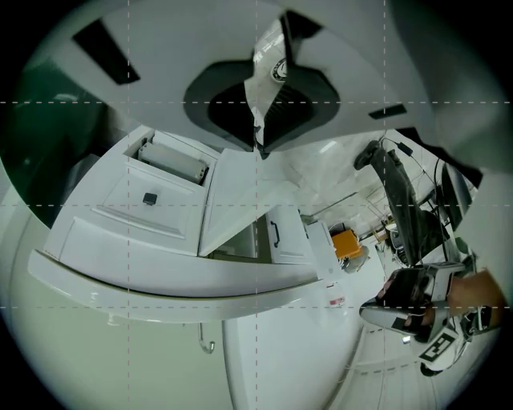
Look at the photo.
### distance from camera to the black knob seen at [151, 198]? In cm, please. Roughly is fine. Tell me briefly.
Around 23 cm.

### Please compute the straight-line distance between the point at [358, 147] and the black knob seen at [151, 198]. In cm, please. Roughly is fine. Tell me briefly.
I get 126 cm.

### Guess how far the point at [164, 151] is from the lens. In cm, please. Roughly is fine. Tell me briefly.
37 cm, roughly.

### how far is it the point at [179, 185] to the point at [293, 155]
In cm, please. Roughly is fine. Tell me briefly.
75 cm or so.

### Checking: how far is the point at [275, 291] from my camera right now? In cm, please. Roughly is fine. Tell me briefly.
About 34 cm.

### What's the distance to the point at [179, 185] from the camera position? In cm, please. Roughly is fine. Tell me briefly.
The depth is 31 cm.

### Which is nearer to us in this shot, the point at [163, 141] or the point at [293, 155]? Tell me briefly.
The point at [163, 141], I think.

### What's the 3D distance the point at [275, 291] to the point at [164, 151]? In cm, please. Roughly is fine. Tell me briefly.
I get 63 cm.

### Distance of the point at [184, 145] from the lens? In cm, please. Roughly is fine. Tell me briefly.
Approximately 44 cm.

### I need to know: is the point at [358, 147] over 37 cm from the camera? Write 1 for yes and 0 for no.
1

